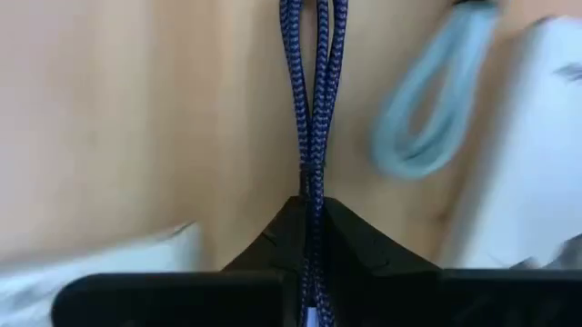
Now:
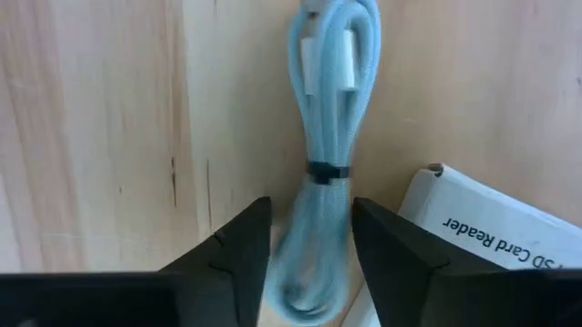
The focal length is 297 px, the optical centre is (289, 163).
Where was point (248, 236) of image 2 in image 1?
on the gripper
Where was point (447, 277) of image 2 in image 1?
on the gripper
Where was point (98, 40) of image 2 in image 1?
out of view
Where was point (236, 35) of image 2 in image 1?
out of view
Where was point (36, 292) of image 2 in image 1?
on the gripper
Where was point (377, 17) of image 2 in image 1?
out of view
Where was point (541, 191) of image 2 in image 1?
out of view
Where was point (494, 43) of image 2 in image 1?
out of view
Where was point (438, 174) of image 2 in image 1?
moved
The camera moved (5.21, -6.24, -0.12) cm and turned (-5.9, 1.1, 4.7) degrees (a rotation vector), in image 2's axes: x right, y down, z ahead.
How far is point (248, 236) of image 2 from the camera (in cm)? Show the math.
Match in image 1: it moves with the camera, so can't triangulate
Depth ≈ 7.4 cm
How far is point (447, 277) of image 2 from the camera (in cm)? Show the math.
Match in image 1: it moves with the camera, so can't triangulate
Depth ≈ 5.7 cm
